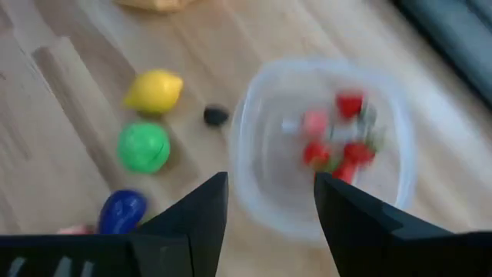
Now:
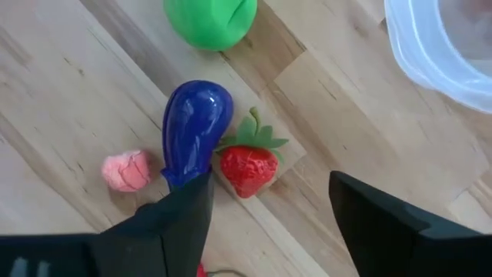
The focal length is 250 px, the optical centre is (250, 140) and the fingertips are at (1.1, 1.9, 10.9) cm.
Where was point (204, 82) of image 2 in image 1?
[129, 192]
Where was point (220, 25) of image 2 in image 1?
[142, 164]
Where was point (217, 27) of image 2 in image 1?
[140, 165]
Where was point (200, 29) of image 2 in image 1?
[132, 165]
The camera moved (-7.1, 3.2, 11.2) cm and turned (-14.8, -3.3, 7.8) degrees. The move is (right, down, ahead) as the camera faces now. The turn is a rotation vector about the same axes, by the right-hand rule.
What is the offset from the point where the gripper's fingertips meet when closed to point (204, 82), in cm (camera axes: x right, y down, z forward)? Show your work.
In image 1: (129, 192)
Lens distortion: small
With the camera's turn undone = (129, 192) rotated by (14.8, 3.3, -7.8) degrees = (153, 141)
Parallax in y = 141 - 82 = 59 px
Pixels from centre = 141 - 140 = 1 px
Depth = (focal length * move down - pixels from centre * move ahead) / parallax = (250 * 3.2 - 1 * 11.2) / 59 = (800 - 11.2) / 59 = 788.8 / 59 = 13.4 cm
Right of the camera = (x - centre x) * depth / focal length = (204 - 250) * 13.4 / 250 = -2.5 cm
Down from the camera = (y - centre y) * depth / focal length = (82 - 140) * 13.4 / 250 = -3.1 cm
Offset = (right, down, depth) - fingertips = (-2.5, -3.1, 13.4) - (1.1, 1.9, 10.9) = (-3.6, -5.0, 2.5) cm
Would the fingertips close on that exact spot? no
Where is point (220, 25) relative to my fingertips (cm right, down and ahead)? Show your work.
In image 1: (142, 164)
Lens distortion: small
With the camera's turn undone = (142, 164) rotated by (14.8, 3.3, -7.8) degrees = (158, 113)
Parallax in y = 113 - 25 = 88 px
Pixels from centre = 113 - 140 = -27 px
Depth = (focal length * move down - pixels from centre * move ahead) / parallax = (250 * 3.2 - (-27) * 11.2) / 88 = (800 - (-302.4)) / 88 = 1102.4 / 88 = 12.5 cm
Right of the camera = (x - centre x) * depth / focal length = (220 - 250) * 12.5 / 250 = -1.5 cm
Down from the camera = (y - centre y) * depth / focal length = (25 - 140) * 12.5 / 250 = -5.8 cm
Offset = (right, down, depth) - fingertips = (-1.5, -5.8, 12.5) - (1.1, 1.9, 10.9) = (-2.6, -7.7, 1.6) cm
Would the fingertips close on that exact spot? no
